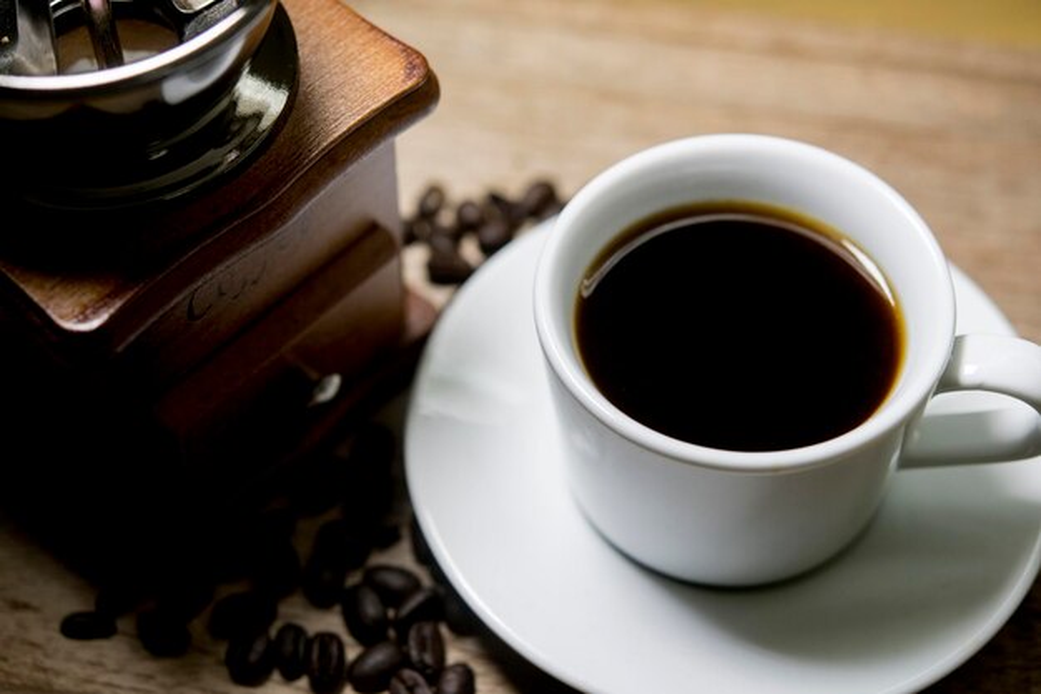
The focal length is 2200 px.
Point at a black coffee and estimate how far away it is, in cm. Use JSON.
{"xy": [739, 327], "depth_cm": 44.0}
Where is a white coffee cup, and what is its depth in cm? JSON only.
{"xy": [789, 483], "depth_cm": 40.0}
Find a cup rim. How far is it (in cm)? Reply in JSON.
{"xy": [705, 453], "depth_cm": 39.5}
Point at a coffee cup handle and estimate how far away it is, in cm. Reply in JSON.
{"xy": [985, 423], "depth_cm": 42.1}
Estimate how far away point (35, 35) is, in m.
0.410
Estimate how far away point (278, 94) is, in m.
0.420
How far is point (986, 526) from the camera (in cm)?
43.7
